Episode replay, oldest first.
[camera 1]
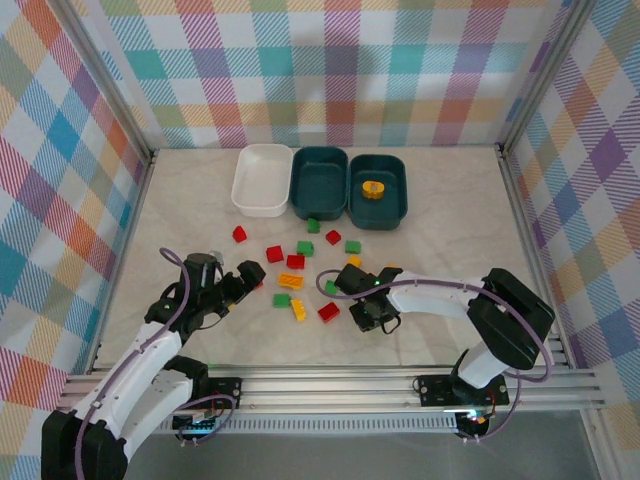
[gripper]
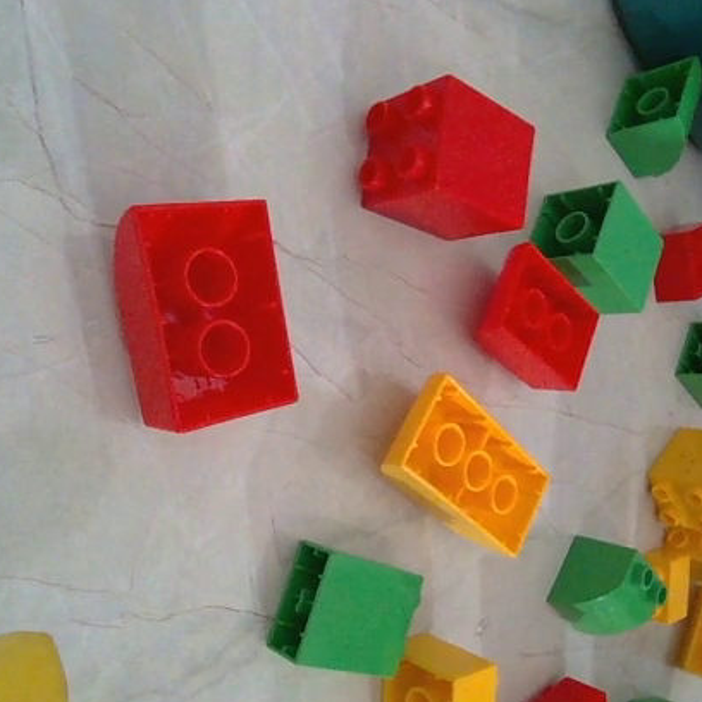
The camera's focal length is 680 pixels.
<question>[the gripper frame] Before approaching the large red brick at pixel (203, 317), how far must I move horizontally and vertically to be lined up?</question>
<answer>4.3cm left, 2.6cm up.</answer>
